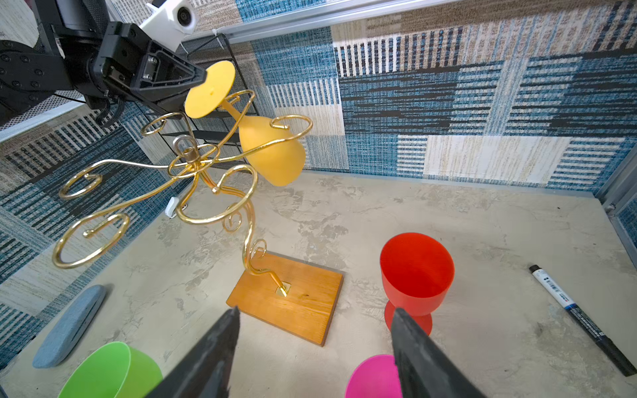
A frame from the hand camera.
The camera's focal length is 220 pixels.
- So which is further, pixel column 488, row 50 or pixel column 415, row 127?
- Pixel column 415, row 127
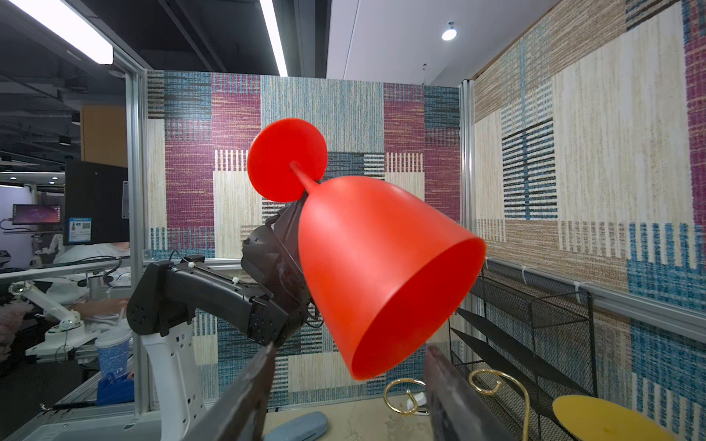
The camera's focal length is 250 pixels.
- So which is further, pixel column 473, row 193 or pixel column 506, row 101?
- Pixel column 473, row 193
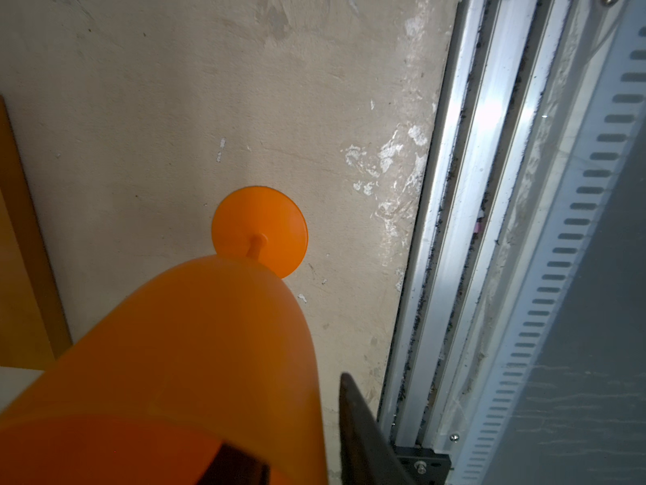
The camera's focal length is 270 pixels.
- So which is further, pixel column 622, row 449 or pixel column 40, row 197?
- Pixel column 622, row 449
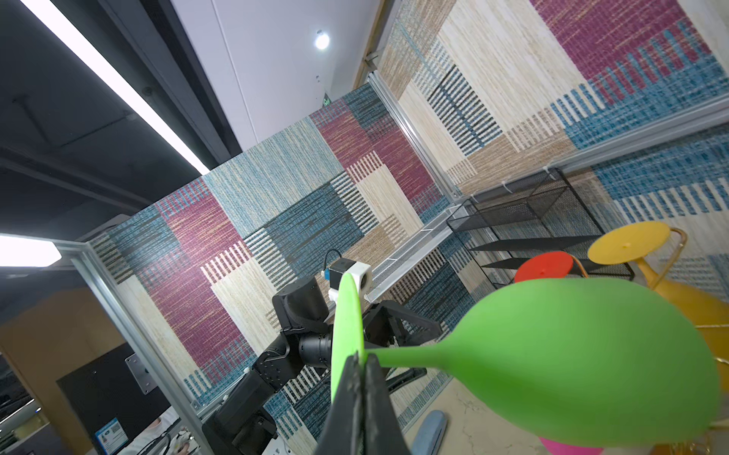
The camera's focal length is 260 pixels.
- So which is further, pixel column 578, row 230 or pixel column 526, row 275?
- Pixel column 578, row 230
